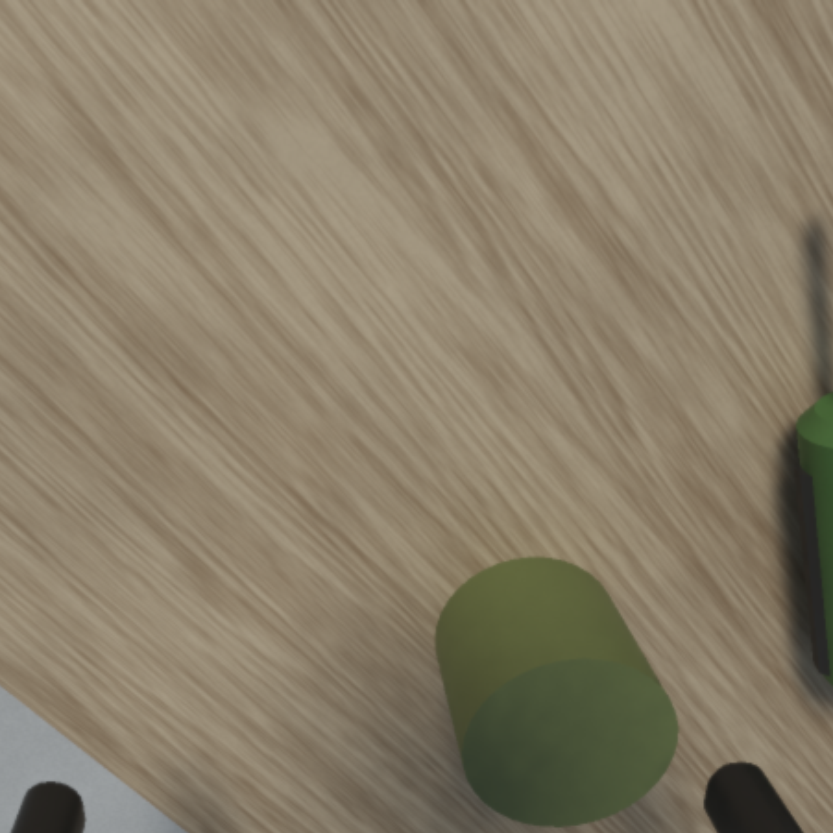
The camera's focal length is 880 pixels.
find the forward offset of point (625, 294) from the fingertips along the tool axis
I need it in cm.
~4.9 cm.
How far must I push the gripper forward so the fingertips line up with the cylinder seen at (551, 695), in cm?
~1.9 cm.
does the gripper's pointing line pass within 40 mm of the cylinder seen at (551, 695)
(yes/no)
Yes.
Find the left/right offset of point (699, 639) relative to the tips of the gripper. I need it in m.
Right: 0.067 m.
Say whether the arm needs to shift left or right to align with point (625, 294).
Right.
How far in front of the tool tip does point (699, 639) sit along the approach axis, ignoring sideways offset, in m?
~0.051 m.
